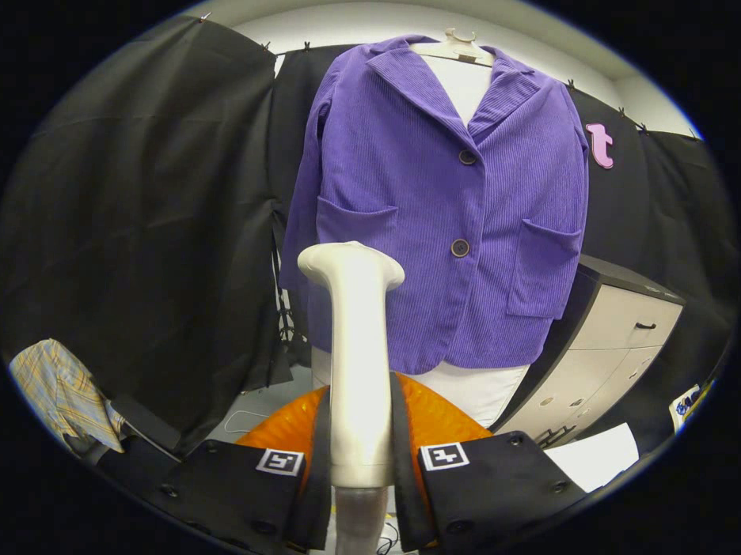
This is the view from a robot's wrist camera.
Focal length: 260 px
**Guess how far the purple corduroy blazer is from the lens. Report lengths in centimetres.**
28.9 cm

